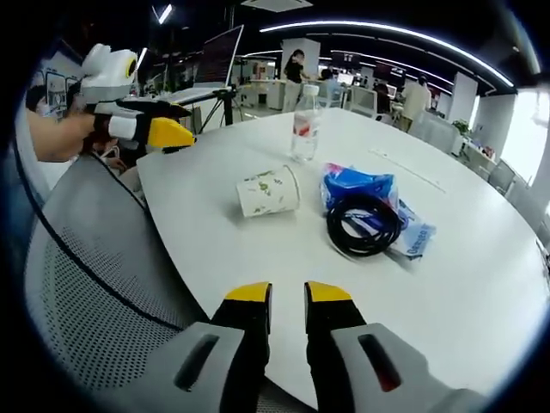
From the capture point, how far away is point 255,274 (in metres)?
0.20

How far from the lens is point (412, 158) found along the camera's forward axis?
52.9 centimetres

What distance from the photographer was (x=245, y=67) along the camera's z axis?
155.29 inches

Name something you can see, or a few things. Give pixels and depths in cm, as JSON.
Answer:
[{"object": "blue packets", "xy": [357, 184], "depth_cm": 28.0}]

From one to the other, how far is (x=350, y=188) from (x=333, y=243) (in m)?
0.10

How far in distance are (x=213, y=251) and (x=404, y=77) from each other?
145.66 inches

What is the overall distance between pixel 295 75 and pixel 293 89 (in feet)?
1.06

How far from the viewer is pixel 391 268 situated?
20.8 cm

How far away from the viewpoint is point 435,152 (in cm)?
66.6

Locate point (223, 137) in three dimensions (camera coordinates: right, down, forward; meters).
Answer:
(-0.191, -0.205, 0.526)

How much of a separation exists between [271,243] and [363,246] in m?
0.12

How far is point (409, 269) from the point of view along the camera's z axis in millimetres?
204

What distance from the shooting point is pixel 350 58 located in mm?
2489

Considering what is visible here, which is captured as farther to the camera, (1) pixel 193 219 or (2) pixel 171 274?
(1) pixel 193 219

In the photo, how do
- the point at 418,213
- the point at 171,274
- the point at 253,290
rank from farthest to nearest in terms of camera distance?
the point at 418,213
the point at 171,274
the point at 253,290

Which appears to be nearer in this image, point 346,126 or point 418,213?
point 418,213

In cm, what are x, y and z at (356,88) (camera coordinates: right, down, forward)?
(109.8, -174.0, 222.2)

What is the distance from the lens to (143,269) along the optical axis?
0.17 metres
